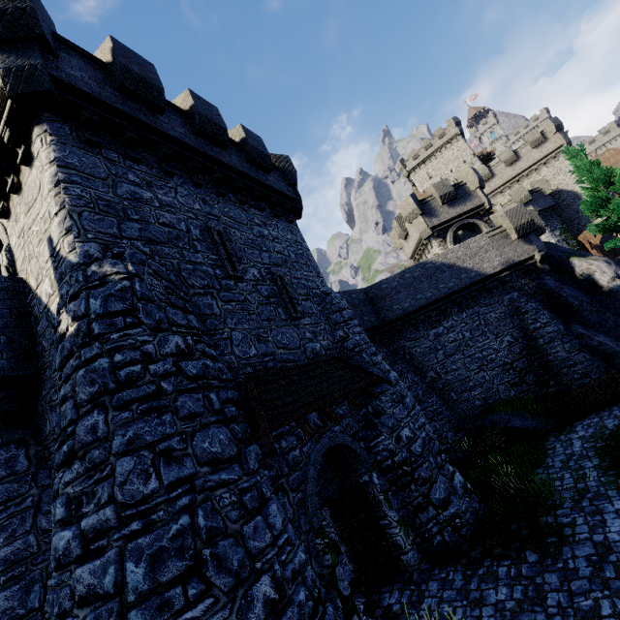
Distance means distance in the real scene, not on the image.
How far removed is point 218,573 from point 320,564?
133 inches

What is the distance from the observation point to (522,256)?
1884cm

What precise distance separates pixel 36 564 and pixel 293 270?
1006 cm

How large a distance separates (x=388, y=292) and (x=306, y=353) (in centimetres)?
1068

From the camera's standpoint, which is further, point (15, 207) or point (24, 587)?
point (15, 207)

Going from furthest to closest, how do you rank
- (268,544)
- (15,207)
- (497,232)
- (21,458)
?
(497,232)
(15,207)
(21,458)
(268,544)

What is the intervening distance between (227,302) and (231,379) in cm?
235

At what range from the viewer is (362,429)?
1030 cm

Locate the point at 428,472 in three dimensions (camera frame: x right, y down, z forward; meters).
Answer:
(3.88, 5.30, 10.13)

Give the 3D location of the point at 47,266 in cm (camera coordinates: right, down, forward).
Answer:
(-566, -93, 670)

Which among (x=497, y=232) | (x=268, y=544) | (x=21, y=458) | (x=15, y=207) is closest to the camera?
(x=268, y=544)

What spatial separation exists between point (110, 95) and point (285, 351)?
8.50 m

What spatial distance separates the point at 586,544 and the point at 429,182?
190 ft

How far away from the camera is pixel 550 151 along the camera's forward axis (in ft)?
118

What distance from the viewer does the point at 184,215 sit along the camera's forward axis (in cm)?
897

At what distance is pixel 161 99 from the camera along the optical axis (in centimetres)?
956

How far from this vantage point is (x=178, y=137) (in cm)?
992

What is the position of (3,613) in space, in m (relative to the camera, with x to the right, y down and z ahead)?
(-5.25, 5.20, 5.31)

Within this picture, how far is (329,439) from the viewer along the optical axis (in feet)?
28.5

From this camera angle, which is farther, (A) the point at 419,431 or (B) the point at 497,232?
(B) the point at 497,232

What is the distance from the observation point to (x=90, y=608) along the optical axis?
3898mm

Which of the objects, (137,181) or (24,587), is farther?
(137,181)

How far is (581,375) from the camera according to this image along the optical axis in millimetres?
15984
